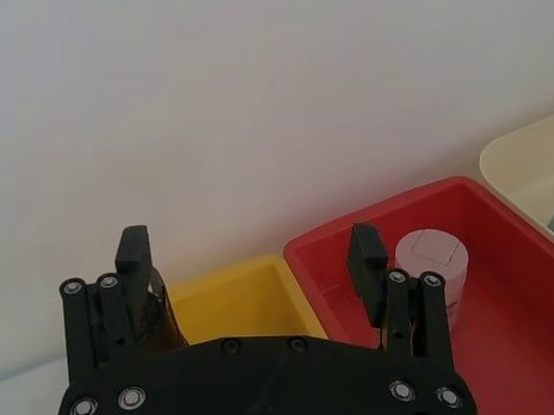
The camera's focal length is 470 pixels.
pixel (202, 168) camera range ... 14.6 inches
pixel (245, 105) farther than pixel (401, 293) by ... 8.2 inches
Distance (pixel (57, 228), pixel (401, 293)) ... 11.6 inches
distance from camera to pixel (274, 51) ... 13.4 inches
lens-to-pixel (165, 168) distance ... 14.2 inches
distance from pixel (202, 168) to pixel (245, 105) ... 2.4 inches
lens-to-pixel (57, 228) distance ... 14.0 inches
